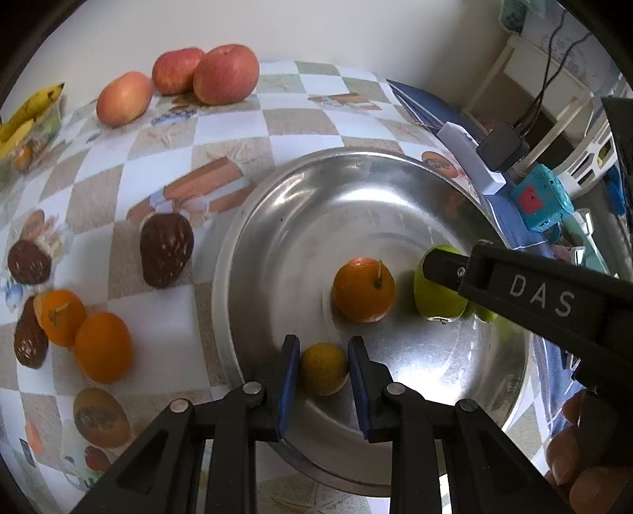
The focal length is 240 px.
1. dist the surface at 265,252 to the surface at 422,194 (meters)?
0.141 m
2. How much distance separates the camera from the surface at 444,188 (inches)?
7.1 in
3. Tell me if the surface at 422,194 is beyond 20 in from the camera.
No
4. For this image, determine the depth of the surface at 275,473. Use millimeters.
102 mm
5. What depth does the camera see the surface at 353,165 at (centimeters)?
16.5 cm
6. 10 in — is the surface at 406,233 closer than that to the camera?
Yes
